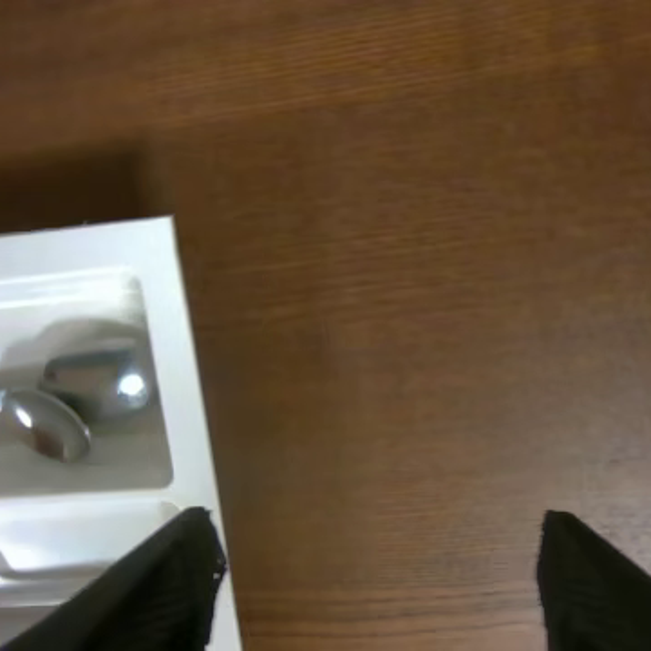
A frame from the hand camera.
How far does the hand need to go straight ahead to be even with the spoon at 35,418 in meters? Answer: 0.162 m
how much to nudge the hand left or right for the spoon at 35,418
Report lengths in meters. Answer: 0.163 m left
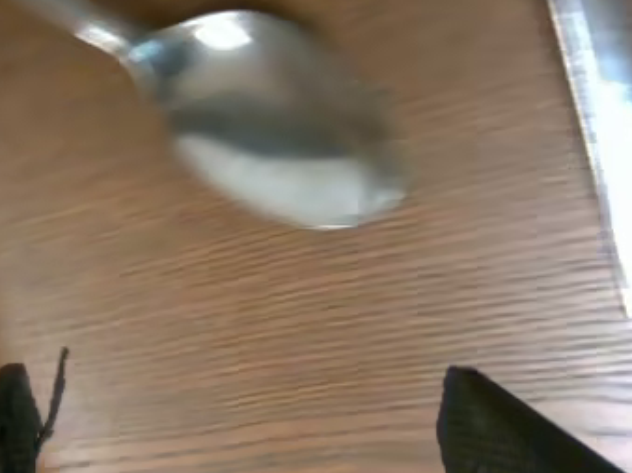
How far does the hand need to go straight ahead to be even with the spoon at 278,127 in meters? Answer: 0.065 m
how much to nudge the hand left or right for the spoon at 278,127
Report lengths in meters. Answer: 0.011 m right
